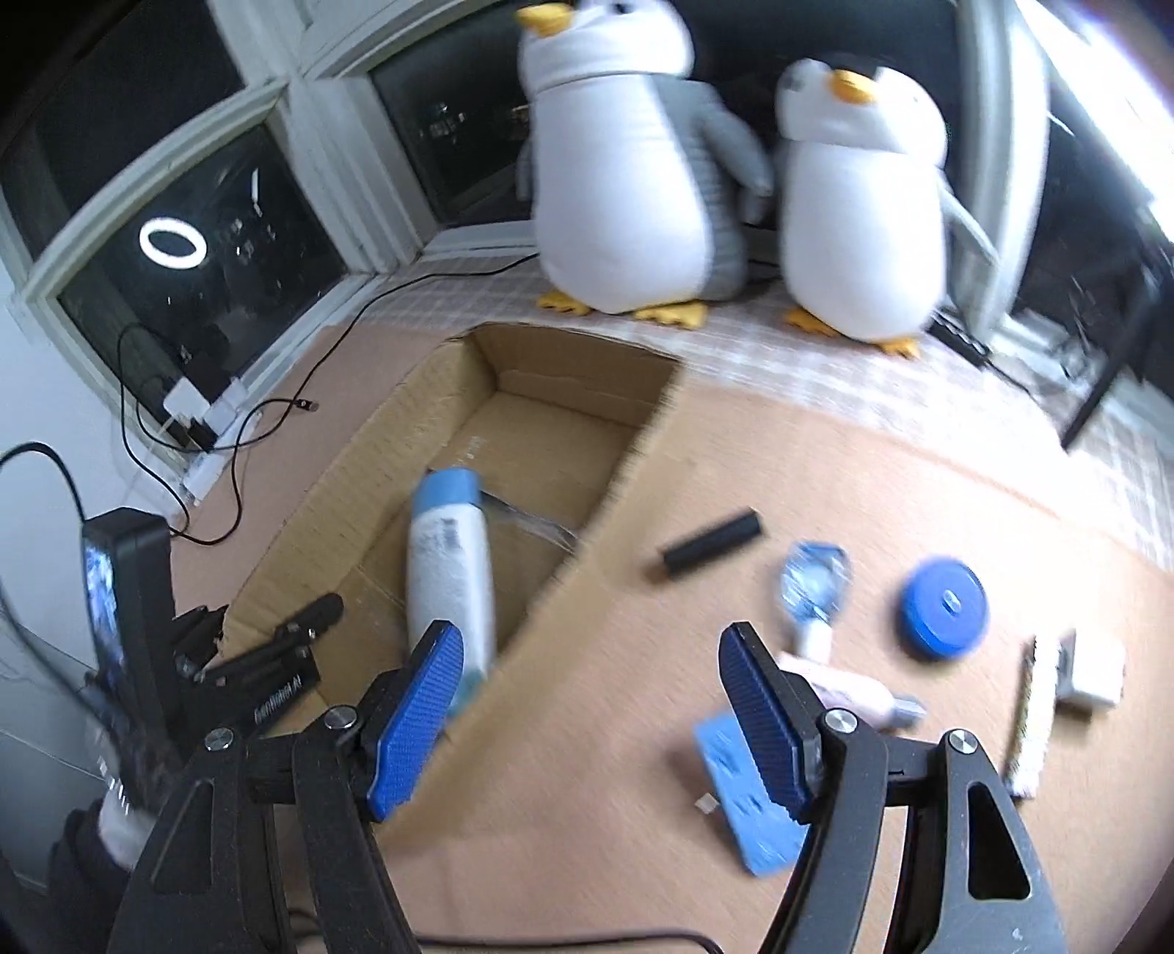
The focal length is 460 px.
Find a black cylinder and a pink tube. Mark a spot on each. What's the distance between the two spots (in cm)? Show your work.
Black cylinder: pixel (709, 551), depth ≈ 20.9 cm
Pink tube: pixel (850, 690), depth ≈ 15.2 cm
Gap across the image ≈ 7.3 cm
Depth gap = 20.9 - 15.2 = 5.7 cm
Distance = sqrt(gap across the image^2 + depth gap^2) = sqrt(7.3^2 + 5.7^2) = 9.3 cm
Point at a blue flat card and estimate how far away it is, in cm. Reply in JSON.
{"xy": [740, 793], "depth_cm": 14.5}
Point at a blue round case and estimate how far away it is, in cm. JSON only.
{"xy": [943, 606], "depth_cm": 16.0}
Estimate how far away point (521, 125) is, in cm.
35.7
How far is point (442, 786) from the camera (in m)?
0.14
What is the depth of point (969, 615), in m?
0.15
